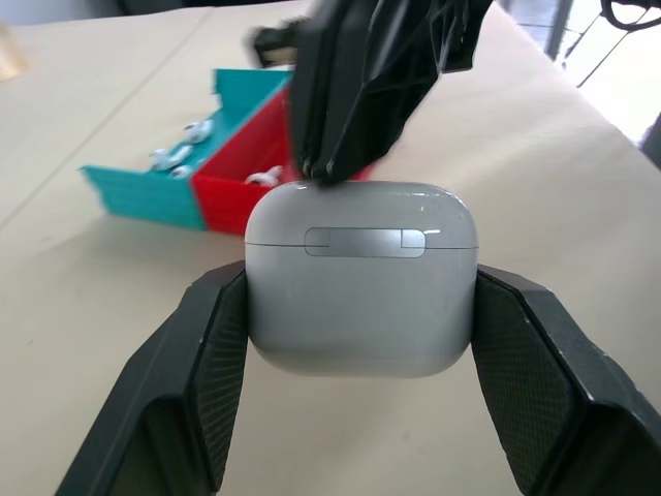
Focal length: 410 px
[INFO] distance camera to the white case at column 362, row 280: 9 centimetres
[INFO] point column 381, row 229 distance from the white case at column 362, row 280: 1 centimetre
[INFO] closer to camera (point column 558, row 334 vs point column 381, row 229): point column 558, row 334
[INFO] camera range to point column 297, row 247: 9 centimetres
